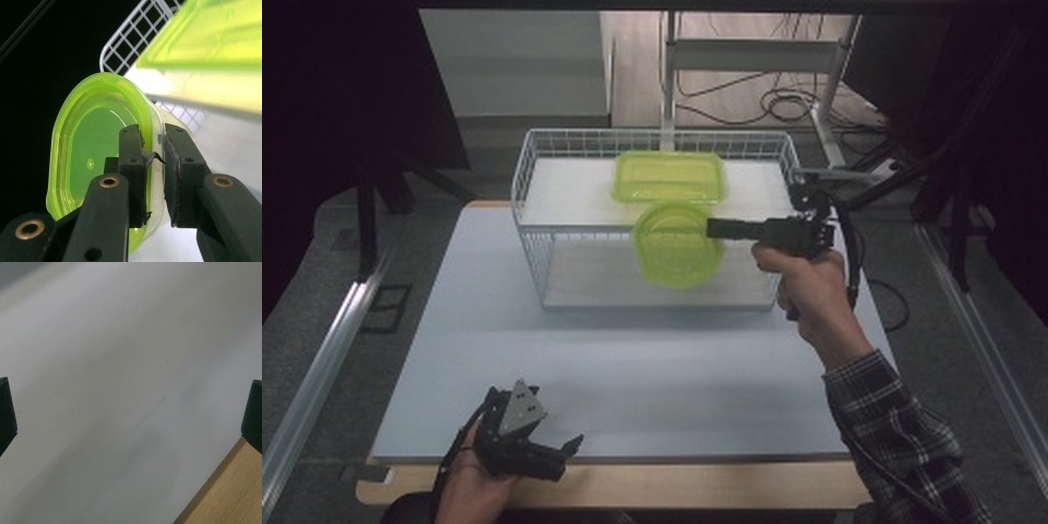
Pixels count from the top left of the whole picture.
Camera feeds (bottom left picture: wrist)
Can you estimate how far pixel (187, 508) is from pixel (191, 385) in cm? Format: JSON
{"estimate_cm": 6.9}
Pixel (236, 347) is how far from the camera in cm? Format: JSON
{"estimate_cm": 16.6}
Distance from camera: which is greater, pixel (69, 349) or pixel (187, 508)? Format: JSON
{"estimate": "pixel (69, 349)"}
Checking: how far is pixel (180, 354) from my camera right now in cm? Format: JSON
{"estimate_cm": 16.2}
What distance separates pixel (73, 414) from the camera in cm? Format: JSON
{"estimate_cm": 13.8}
